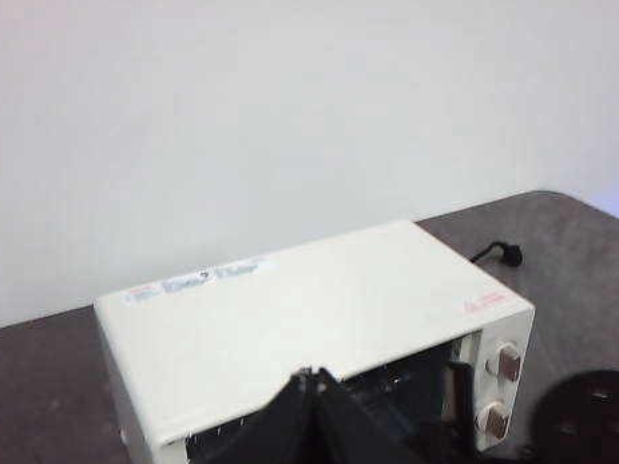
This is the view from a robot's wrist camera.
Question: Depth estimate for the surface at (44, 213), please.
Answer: Around 0.830 m.

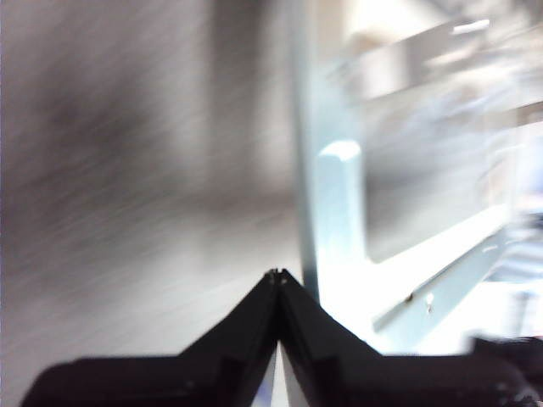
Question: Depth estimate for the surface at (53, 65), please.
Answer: Around 0.112 m.

